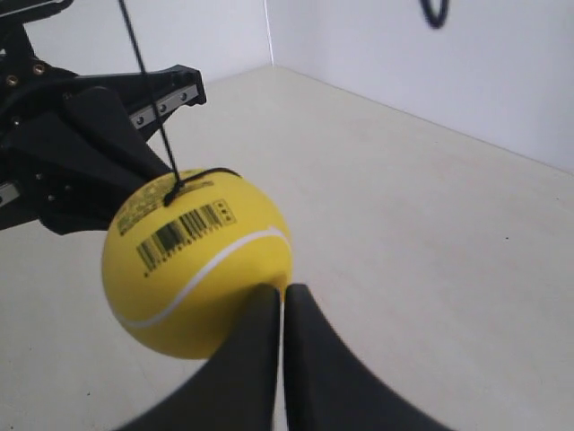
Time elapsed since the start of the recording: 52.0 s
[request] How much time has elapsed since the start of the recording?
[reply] The time elapsed since the start of the recording is 52.0 s.
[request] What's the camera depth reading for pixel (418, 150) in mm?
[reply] approx. 572 mm
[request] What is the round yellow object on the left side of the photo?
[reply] A ball
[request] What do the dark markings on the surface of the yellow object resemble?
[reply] Barcode-like stripes
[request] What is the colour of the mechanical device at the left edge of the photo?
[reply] The mechanical device is black.
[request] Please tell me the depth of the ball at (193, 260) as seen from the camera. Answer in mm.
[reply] approx. 103 mm
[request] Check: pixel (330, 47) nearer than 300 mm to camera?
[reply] no
